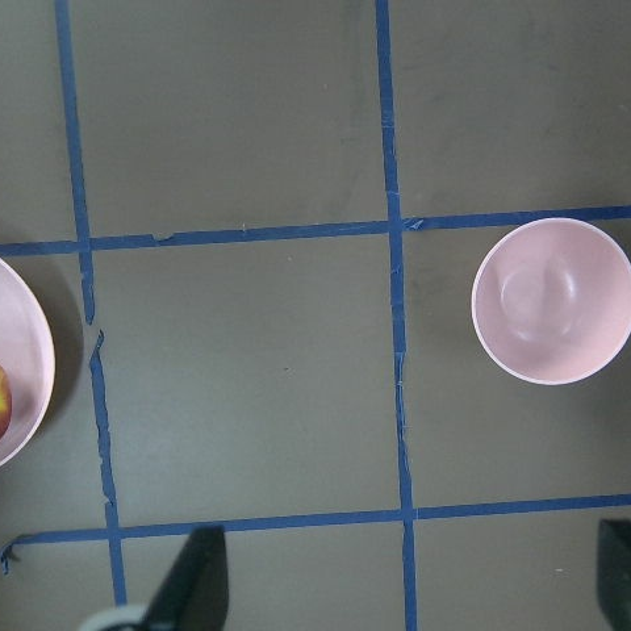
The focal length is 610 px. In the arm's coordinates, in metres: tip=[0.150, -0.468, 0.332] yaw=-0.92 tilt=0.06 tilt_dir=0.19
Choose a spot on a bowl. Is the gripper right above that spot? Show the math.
Bowl: at (554, 292)
Spot straight below the gripper: (370, 370)
Error right in the image ≈ 0.147 m
Error up in the image ≈ 0.061 m
Image right, in the arm's axes = (cos(yaw), sin(yaw)) = (cos(-0.92), sin(-0.92)) = (0.606, -0.796)
Image up, in the arm's axes = (-sin(yaw), cos(yaw)) = (0.796, 0.606)
Move = error right × image right + error up × image up = 0.147 × (0.606, -0.796) + 0.061 × (0.796, 0.606) = (0.138, -0.080) m
New position = tip + move = (0.150, -0.468) + (0.138, -0.080) = (0.288, -0.548) m
Distance to move = √(0.138² + (-0.080)²) = 0.160 m
Lined up (within 0.02 m)? 0.160 ≥ 0.02, so no
